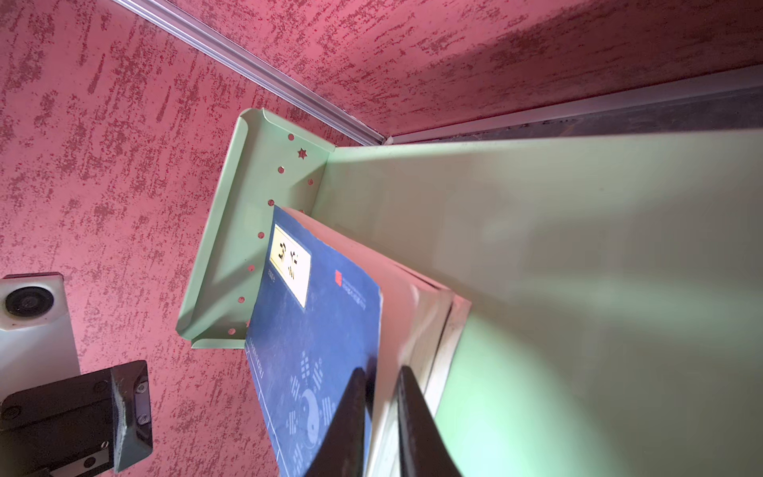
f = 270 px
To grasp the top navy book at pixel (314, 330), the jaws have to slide left.
